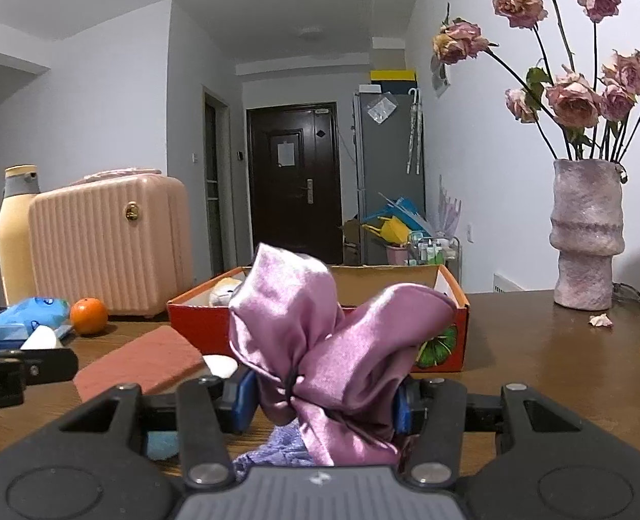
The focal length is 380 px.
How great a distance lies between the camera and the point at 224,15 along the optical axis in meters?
2.98

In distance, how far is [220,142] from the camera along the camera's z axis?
162.68 inches

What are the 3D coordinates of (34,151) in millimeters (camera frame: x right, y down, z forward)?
(-2676, -1049, 2710)

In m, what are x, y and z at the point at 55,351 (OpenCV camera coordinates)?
(-0.143, 0.048, 0.164)

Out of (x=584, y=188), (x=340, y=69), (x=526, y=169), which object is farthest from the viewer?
(x=340, y=69)

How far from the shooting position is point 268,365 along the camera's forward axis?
0.384ft

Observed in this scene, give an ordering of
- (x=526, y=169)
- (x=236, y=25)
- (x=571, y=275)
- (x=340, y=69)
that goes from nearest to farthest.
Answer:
1. (x=571, y=275)
2. (x=526, y=169)
3. (x=236, y=25)
4. (x=340, y=69)

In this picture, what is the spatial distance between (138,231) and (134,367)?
0.35 m

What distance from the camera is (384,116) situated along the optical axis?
2.96 metres

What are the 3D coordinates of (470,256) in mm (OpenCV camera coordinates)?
(791, -24, 1892)

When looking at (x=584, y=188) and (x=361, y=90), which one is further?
(x=361, y=90)

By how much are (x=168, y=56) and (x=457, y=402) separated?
3.22 m

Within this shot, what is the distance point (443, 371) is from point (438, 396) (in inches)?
11.94

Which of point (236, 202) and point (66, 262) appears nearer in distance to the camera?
point (66, 262)

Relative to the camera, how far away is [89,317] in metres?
0.50

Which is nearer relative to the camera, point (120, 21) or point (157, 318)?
point (157, 318)

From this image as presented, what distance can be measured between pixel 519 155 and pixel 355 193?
3708mm

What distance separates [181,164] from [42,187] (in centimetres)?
142.0

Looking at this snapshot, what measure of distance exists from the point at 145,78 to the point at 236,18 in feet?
3.83

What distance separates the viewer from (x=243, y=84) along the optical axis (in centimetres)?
465.2

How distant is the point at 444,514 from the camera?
0.04m

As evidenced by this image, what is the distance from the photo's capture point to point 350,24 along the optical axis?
132.98 inches

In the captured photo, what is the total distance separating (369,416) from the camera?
109 mm
